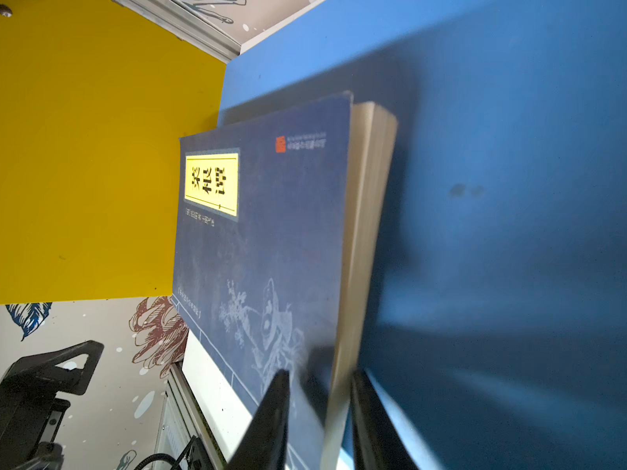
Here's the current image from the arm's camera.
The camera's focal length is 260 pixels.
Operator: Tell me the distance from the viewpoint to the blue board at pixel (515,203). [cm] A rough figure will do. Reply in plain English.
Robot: It's about 7cm away.
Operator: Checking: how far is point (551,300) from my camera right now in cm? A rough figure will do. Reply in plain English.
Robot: 7cm from the camera.
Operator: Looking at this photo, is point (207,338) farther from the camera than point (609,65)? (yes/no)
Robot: yes
